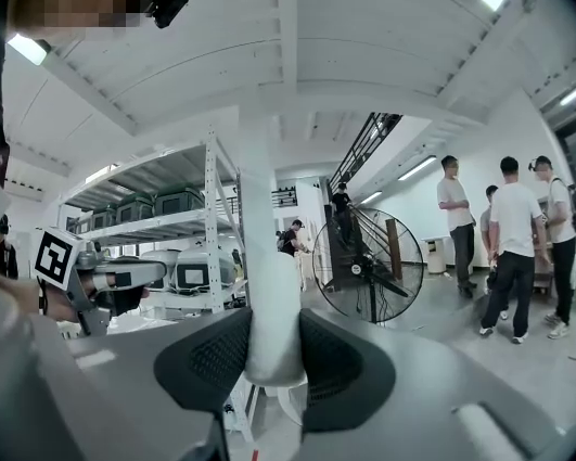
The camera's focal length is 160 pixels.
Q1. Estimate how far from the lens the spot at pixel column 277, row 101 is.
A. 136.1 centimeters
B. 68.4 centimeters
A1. A

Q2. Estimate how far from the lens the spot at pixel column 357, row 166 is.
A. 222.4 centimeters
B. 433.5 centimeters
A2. B

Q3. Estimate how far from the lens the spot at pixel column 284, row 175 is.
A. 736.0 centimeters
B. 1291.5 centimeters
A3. A

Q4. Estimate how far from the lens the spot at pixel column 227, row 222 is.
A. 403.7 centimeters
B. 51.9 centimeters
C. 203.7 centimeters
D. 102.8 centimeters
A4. D

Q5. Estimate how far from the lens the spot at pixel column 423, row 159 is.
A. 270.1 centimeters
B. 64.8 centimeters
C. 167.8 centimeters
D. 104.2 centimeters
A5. A

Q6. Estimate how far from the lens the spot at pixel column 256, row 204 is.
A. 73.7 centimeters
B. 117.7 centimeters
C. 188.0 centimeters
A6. B

